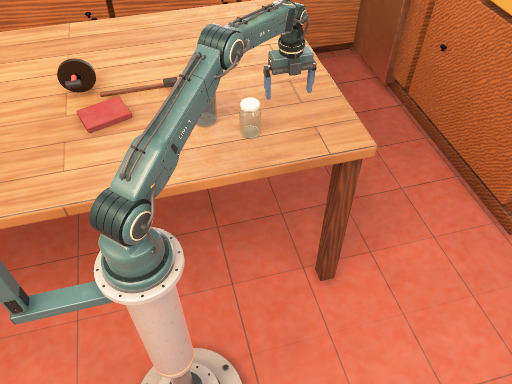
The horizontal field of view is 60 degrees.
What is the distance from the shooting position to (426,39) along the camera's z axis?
2.332 metres

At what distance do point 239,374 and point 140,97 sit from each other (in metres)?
1.058

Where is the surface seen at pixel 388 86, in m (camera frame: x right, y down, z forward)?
(0.862, -0.686, 2.869)

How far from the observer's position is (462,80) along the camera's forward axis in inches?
83.46

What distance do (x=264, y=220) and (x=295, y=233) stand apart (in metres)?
0.165

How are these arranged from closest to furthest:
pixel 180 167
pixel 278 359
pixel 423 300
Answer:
pixel 180 167 < pixel 278 359 < pixel 423 300

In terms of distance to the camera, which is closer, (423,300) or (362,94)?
(423,300)

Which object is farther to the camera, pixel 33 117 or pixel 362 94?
pixel 362 94

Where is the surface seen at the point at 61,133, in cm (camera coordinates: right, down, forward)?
(-60.2, -18.1, 136.5)

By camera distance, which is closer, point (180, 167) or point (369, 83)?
point (180, 167)

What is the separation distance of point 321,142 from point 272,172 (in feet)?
0.598

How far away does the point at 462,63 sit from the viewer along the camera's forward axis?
6.878ft

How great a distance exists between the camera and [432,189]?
88.79 inches

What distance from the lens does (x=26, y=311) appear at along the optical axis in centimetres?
83.3

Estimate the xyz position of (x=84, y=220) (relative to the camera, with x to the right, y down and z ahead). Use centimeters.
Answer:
(-82.9, 13.8, 213.1)

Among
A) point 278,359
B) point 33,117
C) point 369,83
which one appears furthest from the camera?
point 369,83

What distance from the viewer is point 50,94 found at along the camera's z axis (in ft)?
4.932

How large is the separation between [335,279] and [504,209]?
88.3cm

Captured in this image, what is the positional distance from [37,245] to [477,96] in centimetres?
214.6

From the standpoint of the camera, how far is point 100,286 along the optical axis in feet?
2.779

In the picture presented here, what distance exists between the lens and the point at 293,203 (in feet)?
7.208

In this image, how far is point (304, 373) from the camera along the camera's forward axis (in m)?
1.636

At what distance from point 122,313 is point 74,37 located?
3.705 ft
